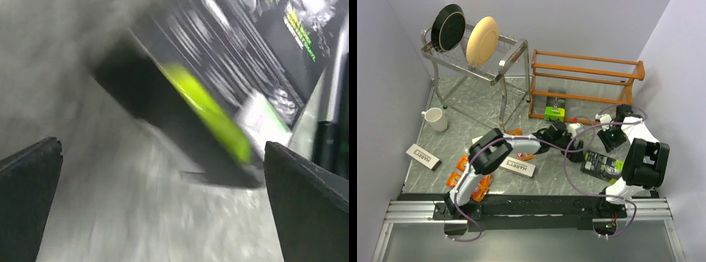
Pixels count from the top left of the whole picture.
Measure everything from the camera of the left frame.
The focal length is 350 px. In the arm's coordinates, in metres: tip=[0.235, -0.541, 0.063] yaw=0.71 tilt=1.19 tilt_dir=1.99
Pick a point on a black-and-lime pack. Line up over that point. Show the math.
Black-and-lime pack: at (240, 40)
Spot straight below the gripper: (114, 154)
Gap right in the picture: about 0.034 m
Gap up in the picture: about 0.052 m
Picture right, in the arm's axes = (cos(yaw), sin(yaw)) = (cos(0.71), sin(0.71)) = (0.758, 0.652)
Picture up, in the arm's axes = (-sin(yaw), cos(yaw)) = (-0.652, 0.758)
Move = gap right * picture right + gap up * picture up = 0.034 * (0.758, 0.652) + 0.052 * (-0.652, 0.758) = (-0.008, 0.062) m
New position = tip + move = (0.235, -0.541) + (-0.008, 0.062) = (0.227, -0.479) m
Distance to move = sqrt((-0.008)^2 + 0.062^2) = 0.063 m
Lined up before moving (within 0.02 m)? 0.063 >= 0.02, so no
